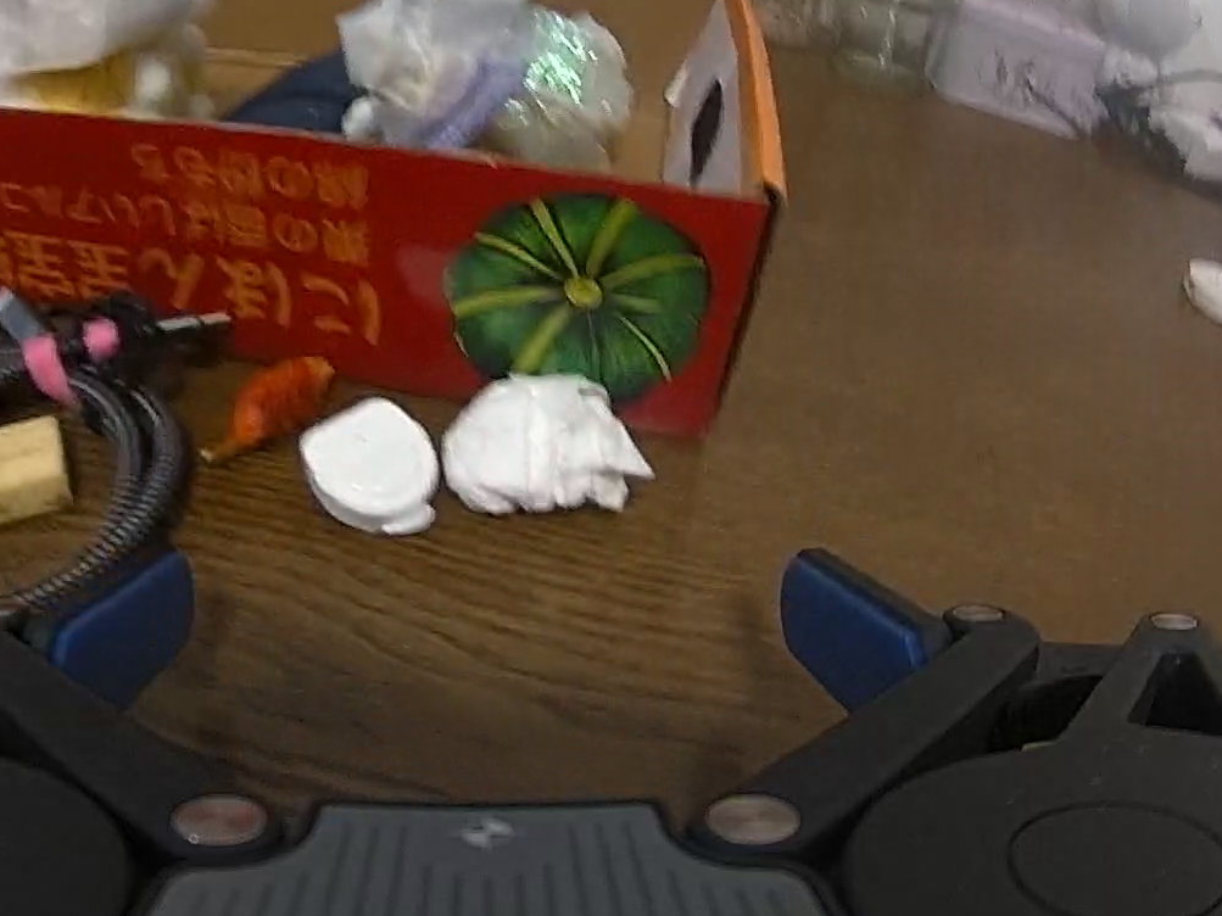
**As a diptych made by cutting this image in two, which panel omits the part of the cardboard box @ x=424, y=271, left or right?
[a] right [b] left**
a

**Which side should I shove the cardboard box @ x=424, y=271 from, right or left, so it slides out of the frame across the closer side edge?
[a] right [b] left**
a

